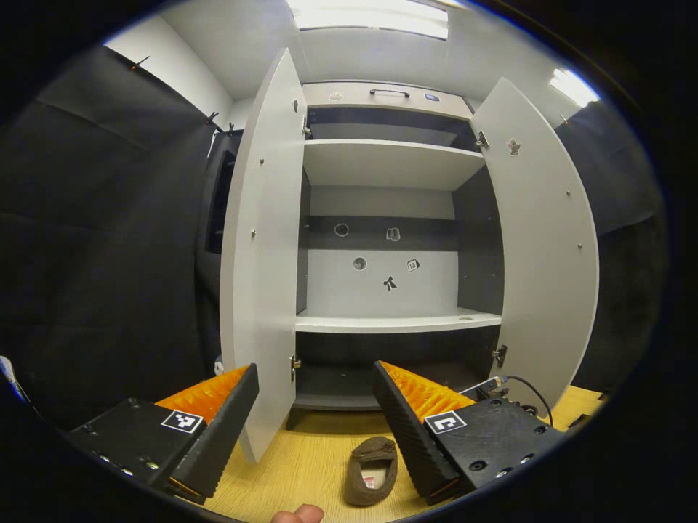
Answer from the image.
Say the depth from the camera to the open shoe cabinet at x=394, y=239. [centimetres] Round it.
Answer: Depth: 74 cm.
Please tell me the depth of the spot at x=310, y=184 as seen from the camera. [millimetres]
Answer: Approximately 738 mm.
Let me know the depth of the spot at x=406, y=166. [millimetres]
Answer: Roughly 593 mm.
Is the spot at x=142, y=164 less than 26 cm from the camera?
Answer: no
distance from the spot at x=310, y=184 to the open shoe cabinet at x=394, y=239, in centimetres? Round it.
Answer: I'd say 35 cm.
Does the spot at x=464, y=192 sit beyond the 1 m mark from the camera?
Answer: no
